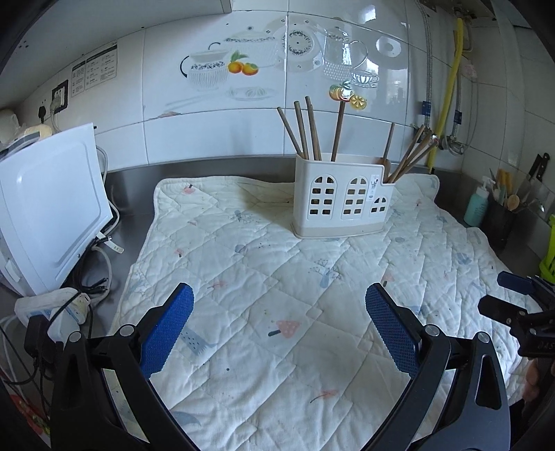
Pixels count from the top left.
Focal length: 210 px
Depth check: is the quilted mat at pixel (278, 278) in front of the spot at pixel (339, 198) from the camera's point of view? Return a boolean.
true
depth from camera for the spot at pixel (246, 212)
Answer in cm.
45.9 cm
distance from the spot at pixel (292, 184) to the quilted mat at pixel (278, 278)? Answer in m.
0.231 m
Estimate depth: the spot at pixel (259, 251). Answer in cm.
34.7 cm
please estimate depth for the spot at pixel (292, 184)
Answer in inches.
18.0 in
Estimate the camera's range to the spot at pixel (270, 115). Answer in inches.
16.8 in
